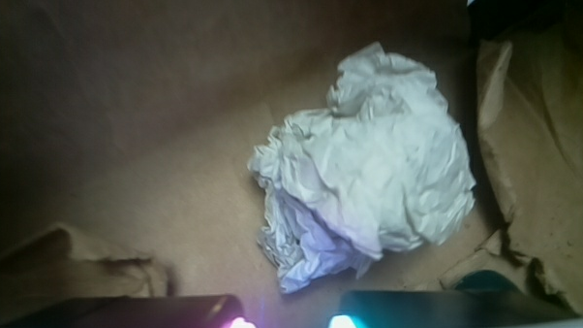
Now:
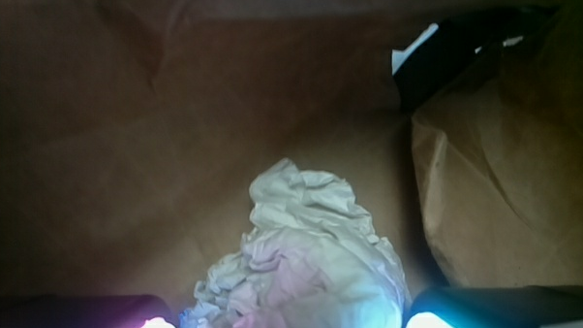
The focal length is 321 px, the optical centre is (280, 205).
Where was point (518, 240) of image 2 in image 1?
[562, 181]
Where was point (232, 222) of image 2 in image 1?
[303, 100]
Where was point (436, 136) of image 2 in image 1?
[502, 46]
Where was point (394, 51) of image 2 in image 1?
out of view
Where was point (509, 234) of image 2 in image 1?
[554, 174]
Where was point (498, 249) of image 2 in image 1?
[541, 183]
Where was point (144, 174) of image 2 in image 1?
[241, 30]
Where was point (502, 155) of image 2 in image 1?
[558, 98]
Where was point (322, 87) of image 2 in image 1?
[401, 0]
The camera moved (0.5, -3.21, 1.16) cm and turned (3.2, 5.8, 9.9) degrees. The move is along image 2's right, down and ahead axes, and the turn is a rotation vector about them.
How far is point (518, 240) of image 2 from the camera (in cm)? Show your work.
In image 1: (562, 181)
Lens distortion: too large to triangulate
Estimated depth: about 11.1 cm
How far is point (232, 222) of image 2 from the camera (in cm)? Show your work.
In image 1: (303, 100)
Lens distortion: small
Without the rotation = (303, 100) rotated by (-3.2, -5.8, -9.9) degrees = (254, 120)
Disparity in y = 120 - 222 = -102 px
Pixels from centre = 120 - 205 = -85 px
Depth = (focal length * move down - pixels from centre * move ahead) / disparity = (321 * (-3.21) - (-85) * 1.16) / (-102) = (-1030.41 - (-98.6)) / (-102) = -931.81 / (-102) = 9.1 cm
